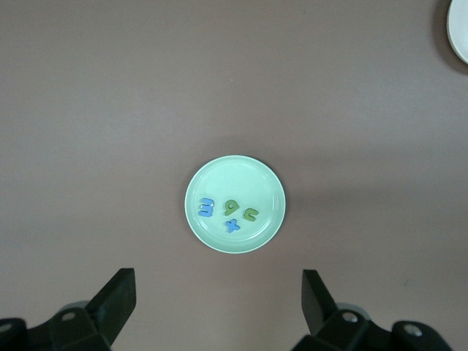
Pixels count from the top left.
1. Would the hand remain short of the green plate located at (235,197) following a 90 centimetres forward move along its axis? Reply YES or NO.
NO.
